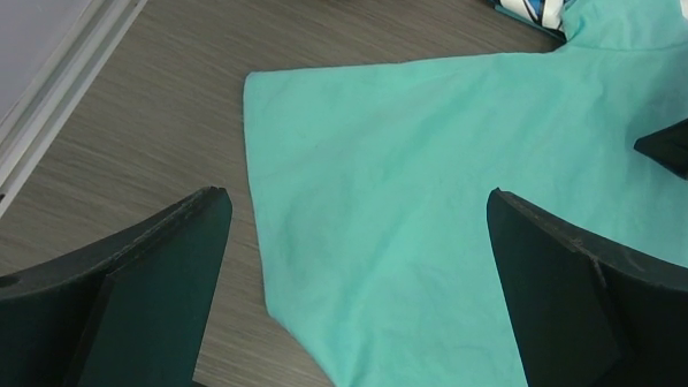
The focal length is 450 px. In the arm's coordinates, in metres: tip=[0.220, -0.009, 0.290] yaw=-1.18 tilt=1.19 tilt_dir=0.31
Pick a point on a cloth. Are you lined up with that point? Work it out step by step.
Cloth: pixel (375, 162)
Where the gripper would land if it went straight down: (302, 258)
Offset right in the image ≈ 0.069 m
Offset up in the image ≈ 0.093 m
Image right, in the arm's axes = (cos(yaw), sin(yaw)) = (cos(-1.18), sin(-1.18)) = (0.381, -0.925)
Image up, in the arm's axes = (-sin(yaw), cos(yaw)) = (0.925, 0.381)
Move = offset right * image right + offset up * image up = 0.069 * (0.381, -0.925) + 0.093 * (0.925, 0.381) = (0.112, -0.028) m
Goal = tip + move = (0.220, -0.009) + (0.112, -0.028) = (0.332, -0.037) m
Distance to move = sqrt(0.112^2 + (-0.028)^2) = 0.115 m
Lined up (within 0.02 m)? 0.115 >= 0.02, so no
